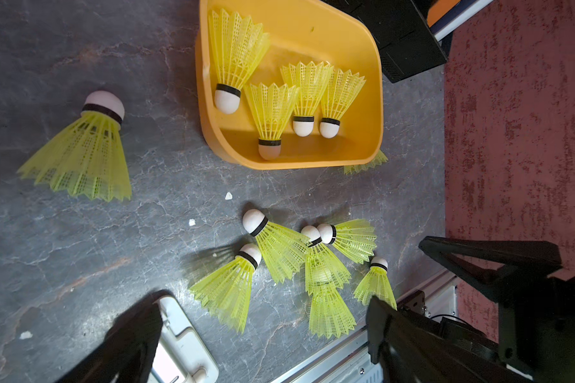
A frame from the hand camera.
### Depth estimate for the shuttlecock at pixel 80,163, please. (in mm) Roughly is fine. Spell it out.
One hundred thirty-nine millimetres.

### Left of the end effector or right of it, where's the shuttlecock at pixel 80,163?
Left.

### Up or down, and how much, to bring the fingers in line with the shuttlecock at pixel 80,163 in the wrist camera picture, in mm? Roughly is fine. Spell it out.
Up: forty millimetres.

